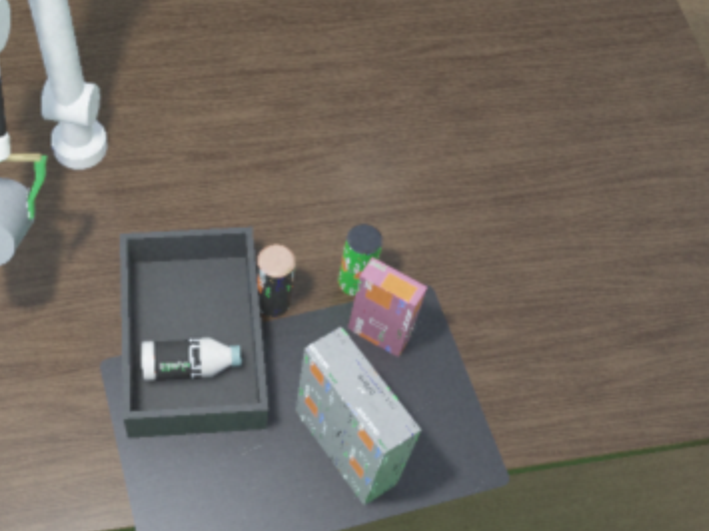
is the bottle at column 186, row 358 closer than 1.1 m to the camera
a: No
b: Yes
a

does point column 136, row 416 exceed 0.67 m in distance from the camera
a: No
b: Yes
b

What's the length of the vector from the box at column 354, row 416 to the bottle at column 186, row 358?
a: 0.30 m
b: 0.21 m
a

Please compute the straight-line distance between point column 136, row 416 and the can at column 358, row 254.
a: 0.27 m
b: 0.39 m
b

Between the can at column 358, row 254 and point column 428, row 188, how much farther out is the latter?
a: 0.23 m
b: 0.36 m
a

